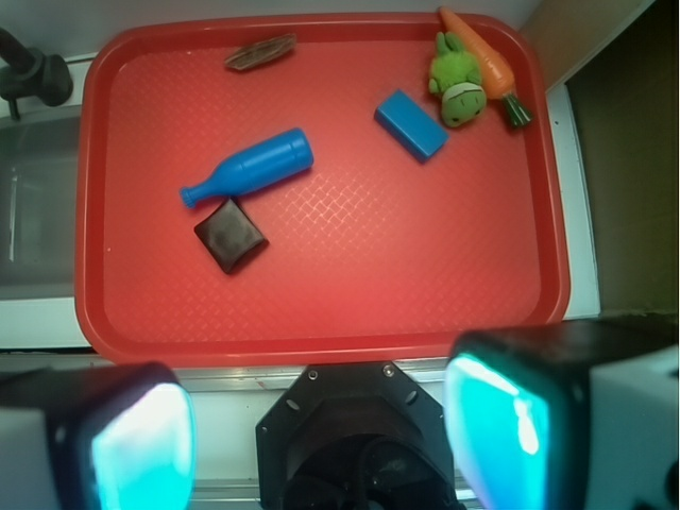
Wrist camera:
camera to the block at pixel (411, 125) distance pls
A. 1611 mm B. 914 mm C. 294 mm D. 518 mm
C

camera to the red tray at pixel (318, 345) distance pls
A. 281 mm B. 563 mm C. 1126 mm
A

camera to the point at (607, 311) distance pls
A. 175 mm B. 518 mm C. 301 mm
C

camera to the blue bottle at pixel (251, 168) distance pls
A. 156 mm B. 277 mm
B

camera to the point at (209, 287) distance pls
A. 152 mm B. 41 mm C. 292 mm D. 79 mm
C

